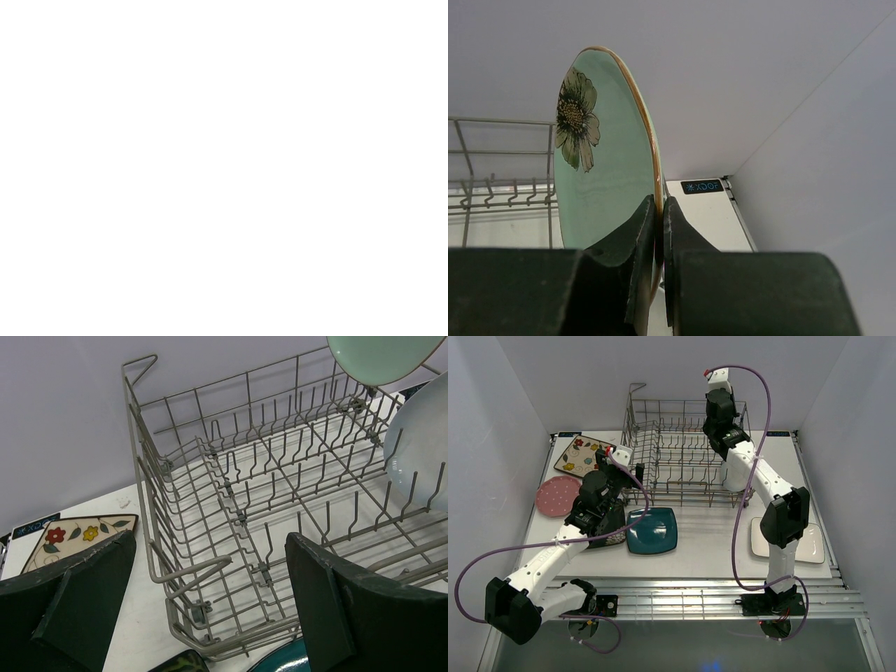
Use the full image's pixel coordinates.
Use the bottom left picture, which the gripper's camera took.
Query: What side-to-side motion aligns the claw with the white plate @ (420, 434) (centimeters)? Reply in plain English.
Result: Centering the tool tip on the white plate @ (420, 434) calls for a sideways translation of 31.9 cm to the right.
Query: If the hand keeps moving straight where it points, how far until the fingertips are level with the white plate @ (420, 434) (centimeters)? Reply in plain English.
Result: Depth-wise, along the approach, the white plate @ (420, 434) lies in front of the fingers by 27.8 cm.
